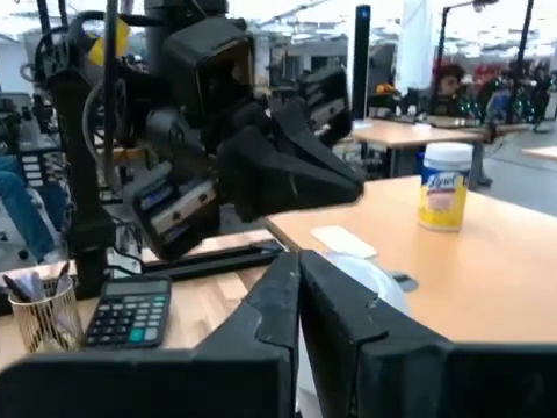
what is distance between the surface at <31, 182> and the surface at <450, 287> 2.04 m.
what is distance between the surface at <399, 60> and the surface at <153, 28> 3.92 m.
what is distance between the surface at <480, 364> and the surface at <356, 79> 3.08 m.
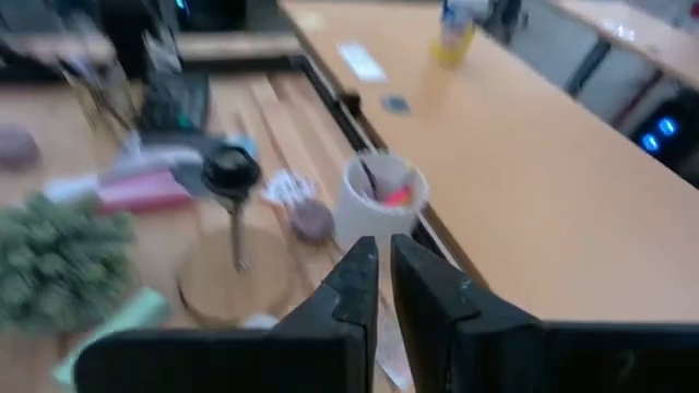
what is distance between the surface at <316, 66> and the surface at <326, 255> 0.53 m.
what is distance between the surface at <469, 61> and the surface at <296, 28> 0.54 m.
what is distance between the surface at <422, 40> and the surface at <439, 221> 0.74 m.
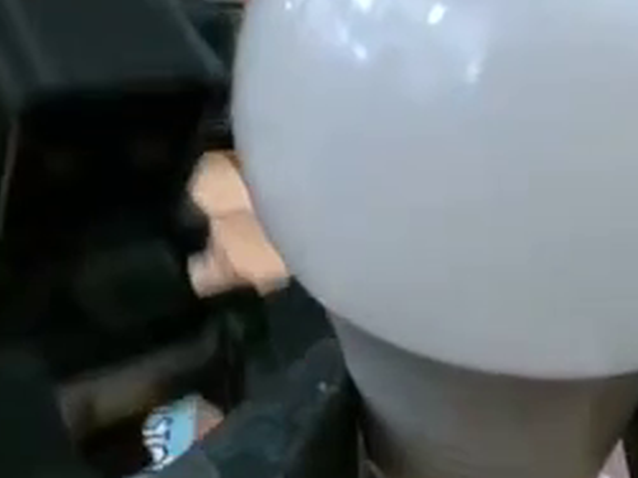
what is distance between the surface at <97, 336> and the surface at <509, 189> 0.14 m.
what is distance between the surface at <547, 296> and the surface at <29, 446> 0.12 m.
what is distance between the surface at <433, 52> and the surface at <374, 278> 0.02 m.
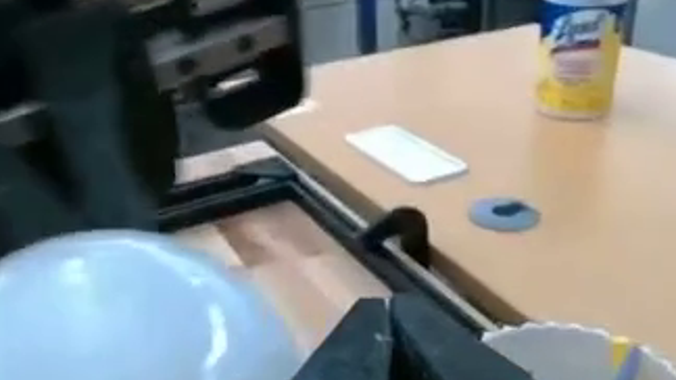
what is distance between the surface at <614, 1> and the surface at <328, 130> 0.41 m.
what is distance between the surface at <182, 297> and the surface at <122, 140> 0.05 m.
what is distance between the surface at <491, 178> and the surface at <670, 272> 0.24 m.
